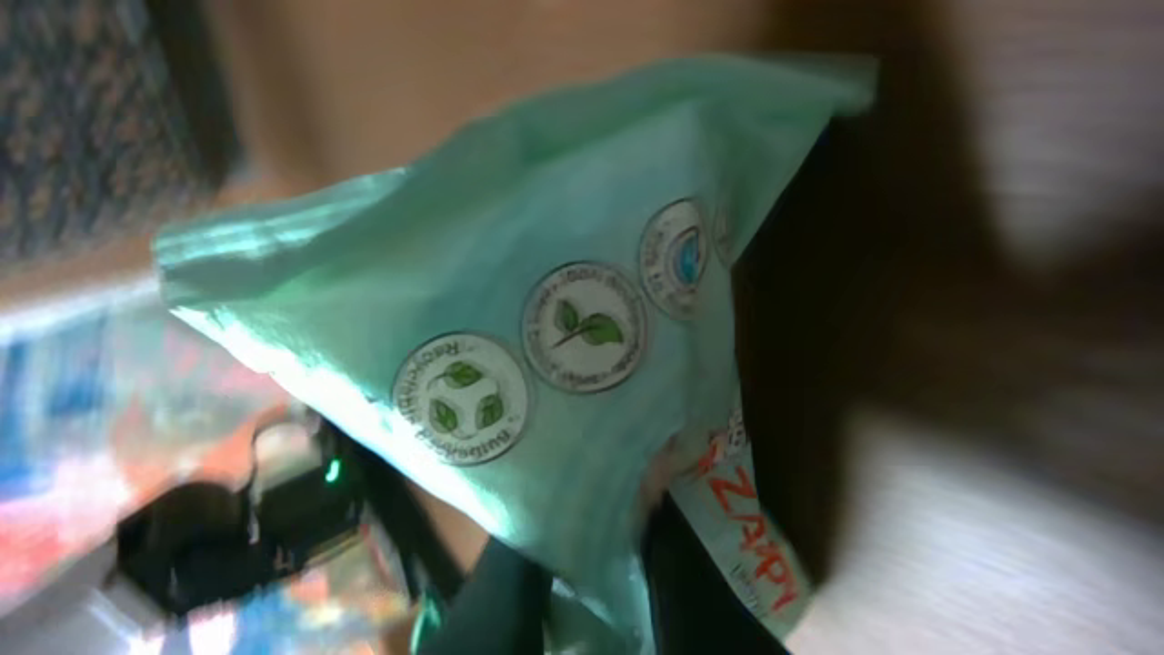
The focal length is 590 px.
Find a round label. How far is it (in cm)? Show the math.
Pixel: (584, 321)
Opposite edges: (584, 262), (584, 392)
Size in pixels = 392 - 262 = 130 px
True size ≈ 1.7 cm
Depth = focal length * true size / size in pixels = 590 * 1.7 / 130 = 7.7 cm
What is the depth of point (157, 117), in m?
0.442
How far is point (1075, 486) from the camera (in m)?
0.070
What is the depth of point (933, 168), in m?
0.071
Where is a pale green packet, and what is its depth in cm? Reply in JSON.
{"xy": [479, 297], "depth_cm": 8.0}
